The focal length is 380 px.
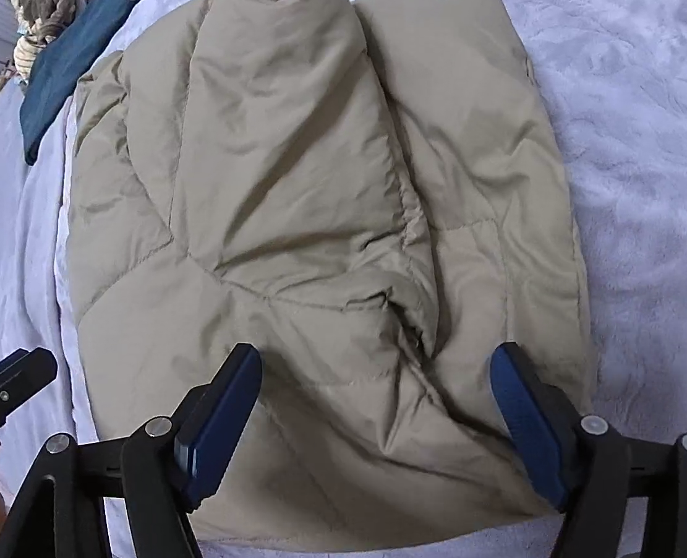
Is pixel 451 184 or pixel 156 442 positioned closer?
pixel 156 442

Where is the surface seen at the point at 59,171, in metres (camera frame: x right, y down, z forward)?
(-0.470, -0.163, 0.476)

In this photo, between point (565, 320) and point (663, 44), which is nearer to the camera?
point (565, 320)

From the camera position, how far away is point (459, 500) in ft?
0.375

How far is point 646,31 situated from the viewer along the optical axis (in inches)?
5.77

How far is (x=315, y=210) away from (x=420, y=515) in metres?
0.116

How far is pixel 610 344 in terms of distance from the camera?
0.152 m

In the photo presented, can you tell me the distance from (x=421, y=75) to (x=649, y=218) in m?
0.135

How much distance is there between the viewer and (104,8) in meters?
0.489

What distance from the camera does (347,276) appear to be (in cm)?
12.9

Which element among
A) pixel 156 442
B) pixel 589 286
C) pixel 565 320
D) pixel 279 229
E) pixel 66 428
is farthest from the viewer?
pixel 66 428

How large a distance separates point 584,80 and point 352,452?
225 mm

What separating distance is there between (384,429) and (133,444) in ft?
0.258

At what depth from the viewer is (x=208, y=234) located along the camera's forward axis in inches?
5.52

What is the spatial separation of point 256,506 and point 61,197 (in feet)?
1.866

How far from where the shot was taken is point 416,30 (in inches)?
5.30

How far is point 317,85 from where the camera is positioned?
0.126 m

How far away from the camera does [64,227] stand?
43.8 centimetres

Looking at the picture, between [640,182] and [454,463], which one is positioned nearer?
[454,463]

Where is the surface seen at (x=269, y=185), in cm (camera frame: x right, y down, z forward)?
(-2.7, -3.3, 13.3)

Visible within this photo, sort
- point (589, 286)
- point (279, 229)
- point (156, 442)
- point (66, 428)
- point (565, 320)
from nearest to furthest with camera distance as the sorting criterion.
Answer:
point (156, 442), point (565, 320), point (279, 229), point (589, 286), point (66, 428)

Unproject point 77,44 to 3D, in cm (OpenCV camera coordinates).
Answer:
(-55.2, -45.1, 51.7)

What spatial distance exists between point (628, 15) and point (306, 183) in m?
0.249
